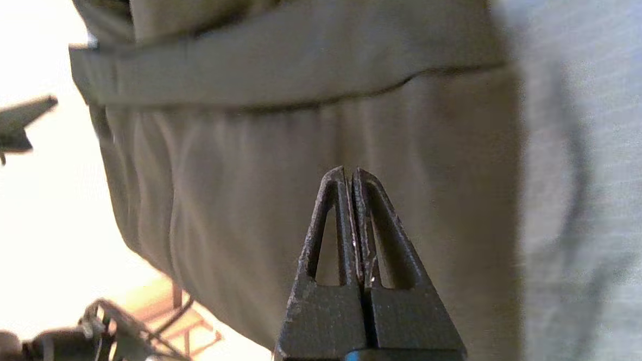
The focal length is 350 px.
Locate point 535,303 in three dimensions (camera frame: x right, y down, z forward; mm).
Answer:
(111, 64, 178)

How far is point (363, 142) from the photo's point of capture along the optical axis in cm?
16.1

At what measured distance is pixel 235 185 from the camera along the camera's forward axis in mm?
211

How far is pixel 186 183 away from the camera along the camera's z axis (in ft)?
0.796

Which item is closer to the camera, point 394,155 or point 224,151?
point 394,155

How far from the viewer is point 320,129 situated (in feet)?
0.573

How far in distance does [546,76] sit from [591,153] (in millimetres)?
40

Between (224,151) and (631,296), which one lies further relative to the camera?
(224,151)

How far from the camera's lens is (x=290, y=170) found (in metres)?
0.185

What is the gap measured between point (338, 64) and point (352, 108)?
0.067ft

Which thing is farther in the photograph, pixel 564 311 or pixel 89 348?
pixel 89 348

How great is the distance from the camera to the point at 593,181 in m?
0.155

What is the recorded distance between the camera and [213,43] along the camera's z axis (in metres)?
0.206

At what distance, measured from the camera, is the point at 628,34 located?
14.0cm

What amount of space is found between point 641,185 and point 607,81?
0.046 m

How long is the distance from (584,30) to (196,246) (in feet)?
0.817

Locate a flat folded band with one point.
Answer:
[295,67]

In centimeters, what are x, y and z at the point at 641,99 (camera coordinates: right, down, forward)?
(12.9, -3.3, 14.0)
